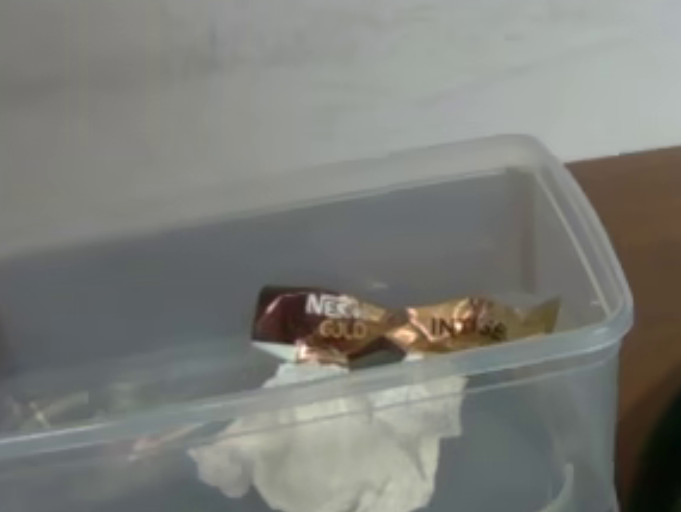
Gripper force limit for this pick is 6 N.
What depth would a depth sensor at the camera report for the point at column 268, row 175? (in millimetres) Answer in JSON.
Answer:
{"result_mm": 642}
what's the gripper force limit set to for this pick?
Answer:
6 N
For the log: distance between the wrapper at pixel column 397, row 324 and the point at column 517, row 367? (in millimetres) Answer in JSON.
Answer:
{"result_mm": 163}
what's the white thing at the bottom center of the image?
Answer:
a crumpled tissue
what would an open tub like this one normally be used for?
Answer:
storing or holding items
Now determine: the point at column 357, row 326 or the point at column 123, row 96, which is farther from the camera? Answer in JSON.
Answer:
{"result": "point at column 123, row 96"}
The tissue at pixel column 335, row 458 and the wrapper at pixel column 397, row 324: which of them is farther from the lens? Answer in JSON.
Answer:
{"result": "wrapper"}
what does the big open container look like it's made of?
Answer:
It looks like clear plastic.
